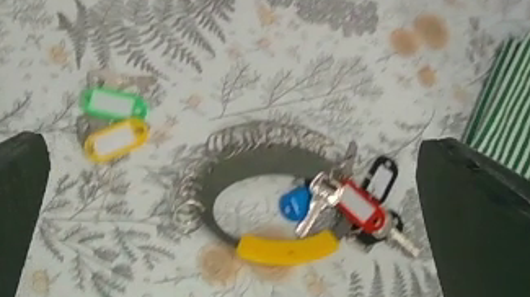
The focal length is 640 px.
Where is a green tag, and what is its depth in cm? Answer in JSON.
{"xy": [101, 103], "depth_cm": 46.2}
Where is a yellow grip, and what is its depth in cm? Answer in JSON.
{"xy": [253, 250], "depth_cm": 44.5}
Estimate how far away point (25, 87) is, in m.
0.451
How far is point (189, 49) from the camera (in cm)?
51.4
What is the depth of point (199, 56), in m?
0.515
